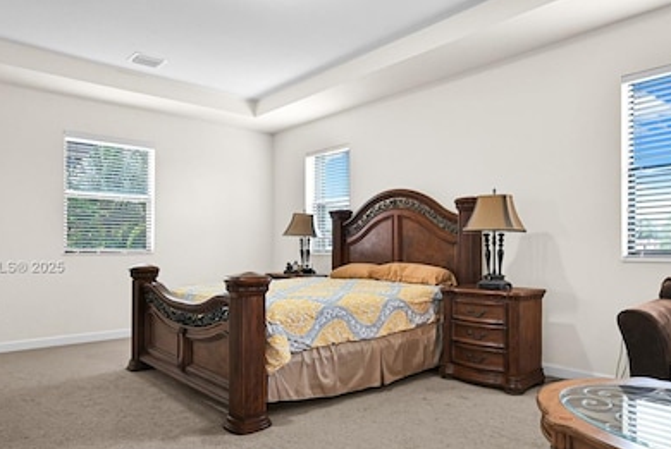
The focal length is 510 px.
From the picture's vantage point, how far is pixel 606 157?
11.8 feet

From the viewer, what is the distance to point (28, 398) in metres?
3.62

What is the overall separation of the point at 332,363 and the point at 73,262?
146 inches

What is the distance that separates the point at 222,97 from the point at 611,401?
5.52 meters

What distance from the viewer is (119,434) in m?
2.86

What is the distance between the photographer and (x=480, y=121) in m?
4.51

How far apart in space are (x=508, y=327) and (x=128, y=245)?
14.7 ft

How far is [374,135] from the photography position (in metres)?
5.67

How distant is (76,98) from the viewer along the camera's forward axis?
5.87m

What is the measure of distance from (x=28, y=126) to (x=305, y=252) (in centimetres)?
306

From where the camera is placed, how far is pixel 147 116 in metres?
6.32

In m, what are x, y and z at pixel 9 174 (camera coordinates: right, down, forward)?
(-3.14, -0.46, 5.48)

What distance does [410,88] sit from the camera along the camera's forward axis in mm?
5203

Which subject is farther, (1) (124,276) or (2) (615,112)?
(1) (124,276)

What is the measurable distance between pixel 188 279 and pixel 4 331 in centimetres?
190

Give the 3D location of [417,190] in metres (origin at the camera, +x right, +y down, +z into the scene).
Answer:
(0.83, -0.33, 5.08)

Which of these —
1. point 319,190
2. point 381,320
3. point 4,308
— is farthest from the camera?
point 319,190

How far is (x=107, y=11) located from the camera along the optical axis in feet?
14.0

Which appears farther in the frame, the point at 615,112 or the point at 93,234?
the point at 93,234

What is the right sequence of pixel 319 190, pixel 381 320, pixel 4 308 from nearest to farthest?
pixel 381 320 < pixel 4 308 < pixel 319 190

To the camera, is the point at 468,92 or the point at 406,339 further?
the point at 468,92

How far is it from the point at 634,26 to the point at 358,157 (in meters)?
3.04

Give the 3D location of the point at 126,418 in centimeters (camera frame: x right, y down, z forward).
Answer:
(-122, 116, 312)
